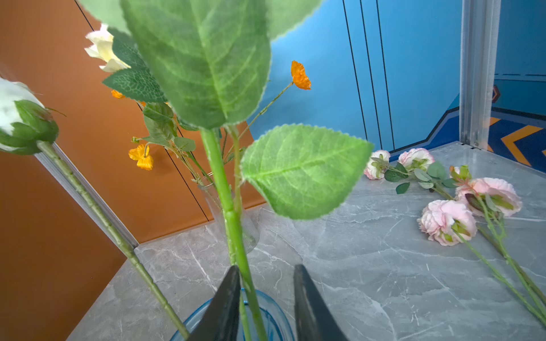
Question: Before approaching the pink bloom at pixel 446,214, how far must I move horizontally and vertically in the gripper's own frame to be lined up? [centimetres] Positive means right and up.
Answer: +30.4, -12.6

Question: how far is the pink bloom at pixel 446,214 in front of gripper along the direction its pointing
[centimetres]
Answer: 18.5

